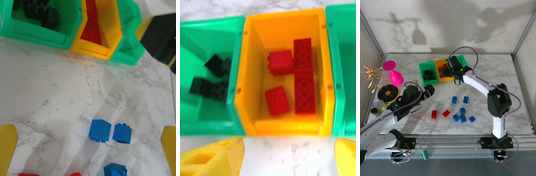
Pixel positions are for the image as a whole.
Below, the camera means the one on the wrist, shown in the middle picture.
How far must you still advance to be level with the orange-yellow bin at (285, 126) in cm? Return JSON.

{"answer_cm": 8.8}

How much left-right adjustment before the fingers are lined up with the orange-yellow bin at (285, 126) in cm? Return JSON. Positive means right.

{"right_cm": -0.6}

